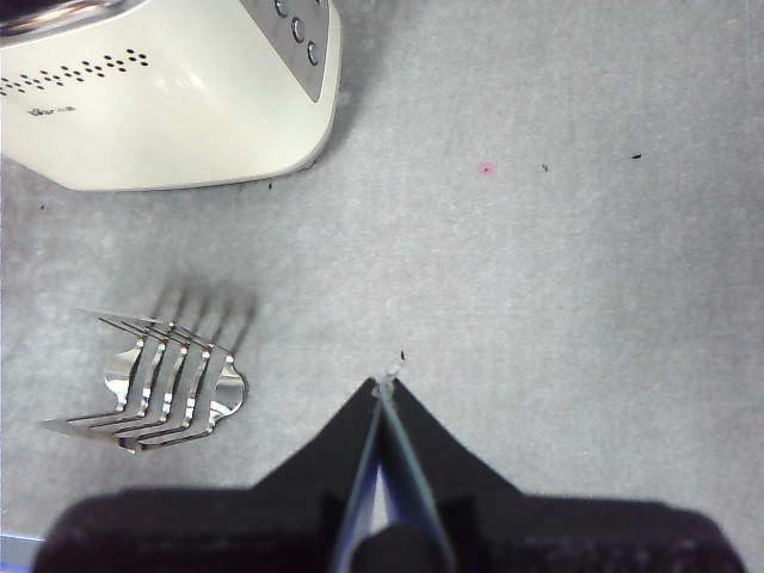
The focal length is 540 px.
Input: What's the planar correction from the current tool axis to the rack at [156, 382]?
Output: Shift 6.4 inches to the left and 5.0 inches down.
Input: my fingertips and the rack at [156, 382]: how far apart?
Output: I'd put it at 11.6 inches.
